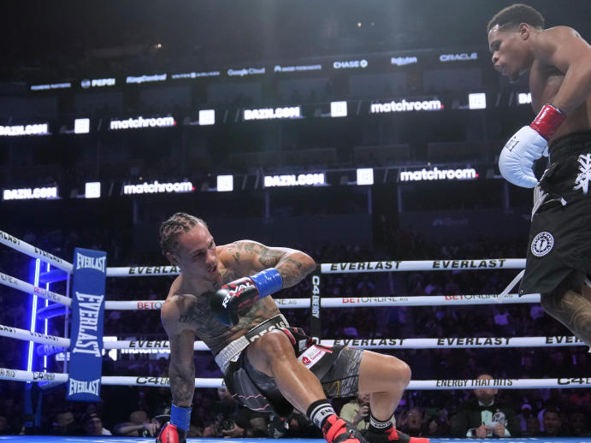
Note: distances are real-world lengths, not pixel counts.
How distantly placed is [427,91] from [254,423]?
518 inches

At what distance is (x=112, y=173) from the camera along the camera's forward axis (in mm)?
18301

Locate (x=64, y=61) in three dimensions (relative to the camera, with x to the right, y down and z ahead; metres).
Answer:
(-7.18, -4.99, 21.24)

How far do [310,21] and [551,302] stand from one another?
2068 cm

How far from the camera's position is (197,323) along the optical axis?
2.46m

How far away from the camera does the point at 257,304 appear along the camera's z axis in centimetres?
245

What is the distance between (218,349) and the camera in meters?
2.48

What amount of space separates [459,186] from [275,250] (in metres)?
15.8

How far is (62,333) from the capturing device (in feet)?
40.5

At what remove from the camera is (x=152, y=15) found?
73.7ft

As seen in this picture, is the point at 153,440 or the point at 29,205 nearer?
the point at 153,440

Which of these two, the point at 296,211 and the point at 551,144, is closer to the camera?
the point at 551,144

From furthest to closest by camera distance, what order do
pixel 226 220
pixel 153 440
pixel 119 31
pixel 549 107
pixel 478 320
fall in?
1. pixel 119 31
2. pixel 226 220
3. pixel 478 320
4. pixel 153 440
5. pixel 549 107

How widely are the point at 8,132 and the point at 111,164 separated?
2749 millimetres

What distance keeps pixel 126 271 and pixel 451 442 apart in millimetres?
2249

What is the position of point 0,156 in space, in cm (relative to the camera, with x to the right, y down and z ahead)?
(-856, -187, 1984)

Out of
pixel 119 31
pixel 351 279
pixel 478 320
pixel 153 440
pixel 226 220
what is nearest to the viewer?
pixel 153 440

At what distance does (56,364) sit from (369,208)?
33.2ft

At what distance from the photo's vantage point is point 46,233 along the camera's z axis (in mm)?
19433

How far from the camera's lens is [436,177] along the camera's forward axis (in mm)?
15955

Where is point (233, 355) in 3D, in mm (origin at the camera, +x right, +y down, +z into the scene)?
(-221, 483, 2385)

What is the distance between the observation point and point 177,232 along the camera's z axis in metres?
2.37

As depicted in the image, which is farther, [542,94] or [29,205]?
[29,205]
